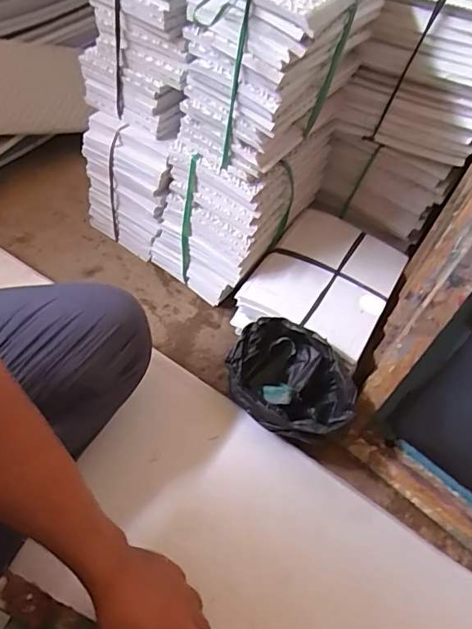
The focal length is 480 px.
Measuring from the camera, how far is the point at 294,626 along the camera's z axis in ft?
1.73

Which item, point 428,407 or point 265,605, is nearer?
point 265,605

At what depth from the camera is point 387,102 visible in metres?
0.78

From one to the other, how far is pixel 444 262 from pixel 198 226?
13.66 inches

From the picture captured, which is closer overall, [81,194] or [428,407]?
[428,407]

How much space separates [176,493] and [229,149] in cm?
45.2

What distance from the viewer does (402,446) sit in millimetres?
684

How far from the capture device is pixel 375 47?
28.62 inches

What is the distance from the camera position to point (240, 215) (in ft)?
2.26

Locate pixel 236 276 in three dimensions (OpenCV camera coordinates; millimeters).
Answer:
(-1, -60, 753)

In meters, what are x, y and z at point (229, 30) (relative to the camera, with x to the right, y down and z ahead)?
(-0.008, -0.324, 0.540)

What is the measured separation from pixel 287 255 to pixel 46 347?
1.448ft

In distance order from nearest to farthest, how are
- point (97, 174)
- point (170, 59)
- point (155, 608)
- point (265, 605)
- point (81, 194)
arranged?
1. point (155, 608)
2. point (265, 605)
3. point (170, 59)
4. point (97, 174)
5. point (81, 194)

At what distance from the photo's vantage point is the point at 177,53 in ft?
1.99

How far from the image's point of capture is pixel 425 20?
680 mm

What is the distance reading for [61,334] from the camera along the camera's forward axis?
1.657 ft

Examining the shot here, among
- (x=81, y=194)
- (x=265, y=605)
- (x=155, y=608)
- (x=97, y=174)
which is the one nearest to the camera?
(x=155, y=608)

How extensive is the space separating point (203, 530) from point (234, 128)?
0.50m

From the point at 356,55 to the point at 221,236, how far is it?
353 millimetres

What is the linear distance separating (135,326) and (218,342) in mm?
241

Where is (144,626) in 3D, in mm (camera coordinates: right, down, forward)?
(-83, 278, 437)

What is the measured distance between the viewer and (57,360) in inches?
19.32

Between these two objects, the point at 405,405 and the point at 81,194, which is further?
the point at 81,194
